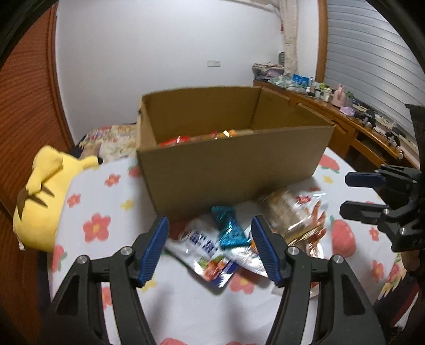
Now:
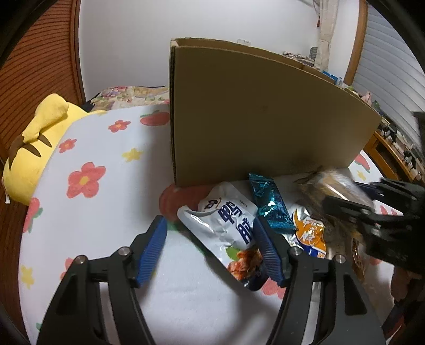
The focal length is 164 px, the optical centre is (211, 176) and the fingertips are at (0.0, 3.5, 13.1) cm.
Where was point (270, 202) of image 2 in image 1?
[227, 226]
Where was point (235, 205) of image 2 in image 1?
[201, 232]
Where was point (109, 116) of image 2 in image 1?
[102, 170]
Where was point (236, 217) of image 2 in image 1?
[201, 241]
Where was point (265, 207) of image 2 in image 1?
[224, 230]
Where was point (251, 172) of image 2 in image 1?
[215, 206]
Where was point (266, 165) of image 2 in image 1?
[229, 197]
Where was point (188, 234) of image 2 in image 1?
[173, 255]
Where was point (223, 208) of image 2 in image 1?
[193, 236]
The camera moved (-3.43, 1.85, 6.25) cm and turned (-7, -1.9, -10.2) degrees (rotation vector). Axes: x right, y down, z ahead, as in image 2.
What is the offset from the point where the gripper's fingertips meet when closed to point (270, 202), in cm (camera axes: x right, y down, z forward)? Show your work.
Match in image 1: (227, 226)
Lens distortion: small
Corrected for the turn = (227, 226) rotated by (7, 1.9, 10.2) degrees = (225, 207)
Disparity in x = 225 - 270 = -45 px
Pixels from centre = 225 - 211 = 14 px
Depth = (focal length * move right - pixels from centre * move ahead) / disparity = (164 * (-3.43) - 14 * 6.25) / (-45) = (-562.52 - 87.5) / (-45) = -650.02 / (-45) = 14.4 cm
Right of the camera ≈ 5.5 cm
Down from the camera ≈ 2.4 cm
Offset = (right, down, depth) - fingertips = (5.5, 2.4, 14.4) - (0.0, 3.5, 13.1) = (5.5, -1.1, 1.3) cm
Between the fingers? no
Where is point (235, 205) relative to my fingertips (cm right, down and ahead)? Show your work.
Match in image 1: (201, 232)
Lens distortion: small
Corrected for the turn = (201, 232) rotated by (7, 1.9, 10.2) degrees = (199, 208)
Disparity in x = 199 - 235 = -36 px
Pixels from centre = 199 - 211 = -12 px
Depth = (focal length * move right - pixels from centre * move ahead) / disparity = (164 * (-3.43) - (-12) * 6.25) / (-36) = (-562.52 - (-75)) / (-36) = -487.52 / (-36) = 13.5 cm
Right of the camera = (x - centre x) * depth / focal length = (235 - 211) * 13.5 / 164 = 2.0 cm
Down from the camera = (y - centre y) * depth / focal length = (205 - 176) * 13.5 / 164 = 2.4 cm
Offset = (right, down, depth) - fingertips = (2.0, 2.4, 13.5) - (0.0, 3.5, 13.1) = (2.0, -1.1, 0.4) cm
Between the fingers? maybe
